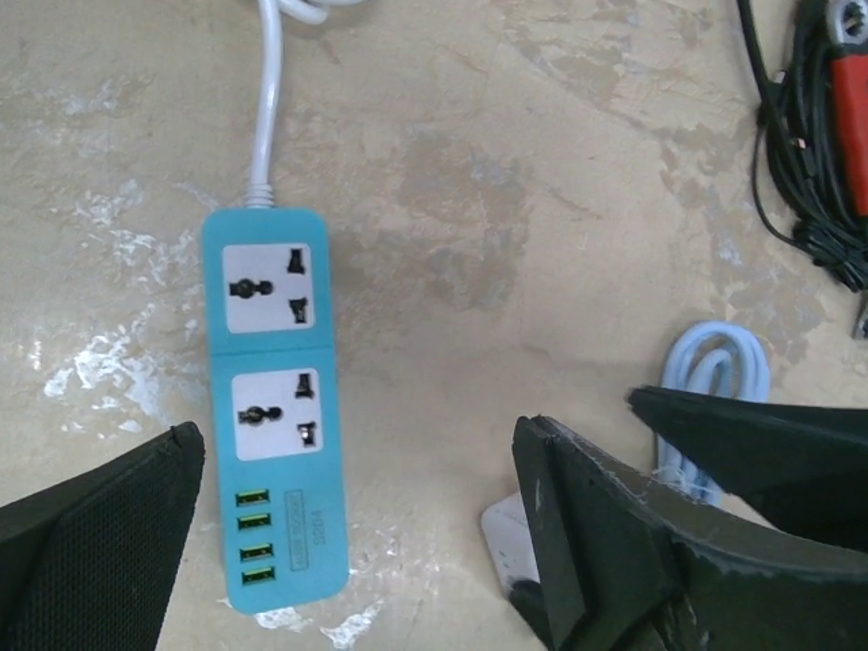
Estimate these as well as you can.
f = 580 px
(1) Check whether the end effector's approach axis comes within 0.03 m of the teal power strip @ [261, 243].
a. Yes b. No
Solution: b
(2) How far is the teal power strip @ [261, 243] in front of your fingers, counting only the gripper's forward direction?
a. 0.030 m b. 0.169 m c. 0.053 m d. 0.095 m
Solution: d
